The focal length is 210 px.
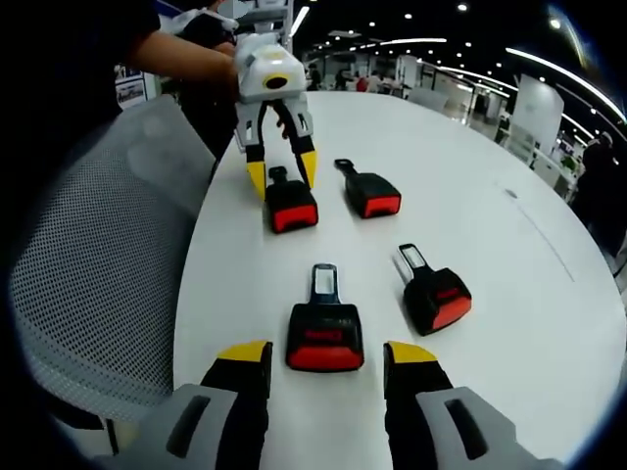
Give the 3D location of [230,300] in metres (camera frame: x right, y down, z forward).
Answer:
(-0.080, 0.052, 0.169)

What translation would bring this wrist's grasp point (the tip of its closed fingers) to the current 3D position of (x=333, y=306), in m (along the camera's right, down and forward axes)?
(0.005, -0.018, 0.008)

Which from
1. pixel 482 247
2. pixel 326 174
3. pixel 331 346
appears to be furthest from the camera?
pixel 326 174

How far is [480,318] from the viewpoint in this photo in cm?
14.9

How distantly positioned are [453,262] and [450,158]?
357mm

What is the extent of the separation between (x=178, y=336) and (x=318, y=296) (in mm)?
133

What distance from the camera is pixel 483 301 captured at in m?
0.161

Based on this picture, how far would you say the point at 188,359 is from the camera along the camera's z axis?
0.412ft

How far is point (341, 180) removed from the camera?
0.991 feet

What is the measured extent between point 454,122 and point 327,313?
1199 mm

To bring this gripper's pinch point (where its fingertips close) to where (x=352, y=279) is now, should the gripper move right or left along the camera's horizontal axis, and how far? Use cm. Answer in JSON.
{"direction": "right", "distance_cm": 2.5}

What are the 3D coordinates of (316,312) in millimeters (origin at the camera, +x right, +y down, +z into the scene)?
(-2, 46, 129)

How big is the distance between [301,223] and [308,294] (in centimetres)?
7.9

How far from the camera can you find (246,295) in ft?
0.566

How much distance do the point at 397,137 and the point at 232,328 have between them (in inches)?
21.45

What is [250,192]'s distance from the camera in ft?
0.932

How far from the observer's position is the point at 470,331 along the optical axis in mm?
142

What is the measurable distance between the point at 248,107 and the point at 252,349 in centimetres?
25.6

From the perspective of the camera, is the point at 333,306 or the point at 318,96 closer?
the point at 333,306

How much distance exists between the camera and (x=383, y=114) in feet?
2.252

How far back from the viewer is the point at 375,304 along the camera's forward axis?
168 millimetres

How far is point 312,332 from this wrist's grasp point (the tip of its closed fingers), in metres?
0.010

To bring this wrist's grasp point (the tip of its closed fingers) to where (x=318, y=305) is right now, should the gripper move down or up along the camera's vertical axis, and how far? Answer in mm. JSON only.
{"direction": "up", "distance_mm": 20}

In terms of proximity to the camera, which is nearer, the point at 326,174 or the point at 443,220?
the point at 443,220

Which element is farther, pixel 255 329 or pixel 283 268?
pixel 283 268

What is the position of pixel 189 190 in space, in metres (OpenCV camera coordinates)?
(-0.242, -0.095, 0.321)

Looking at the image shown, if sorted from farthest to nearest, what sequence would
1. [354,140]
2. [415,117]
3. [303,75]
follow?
[415,117] > [354,140] > [303,75]
